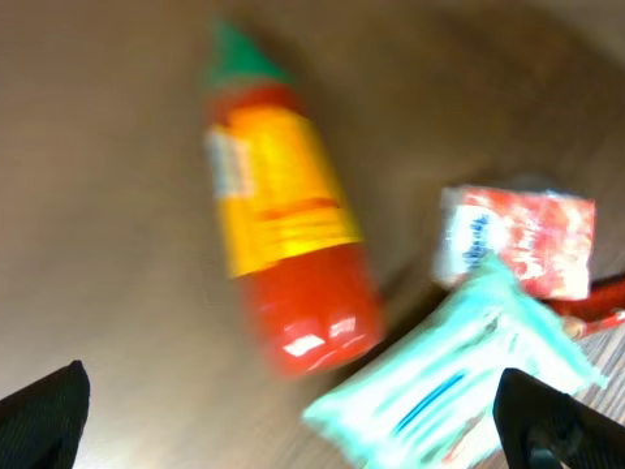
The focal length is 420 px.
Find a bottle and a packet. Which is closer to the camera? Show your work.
Bottle: pixel (297, 265), depth ≈ 19.2 cm
Packet: pixel (531, 227), depth ≈ 22.3 cm
Compare the depths: 19.2 < 22.3
Closer to the camera: bottle
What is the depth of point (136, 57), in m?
0.255
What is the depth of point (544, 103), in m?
0.255
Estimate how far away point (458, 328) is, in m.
0.212
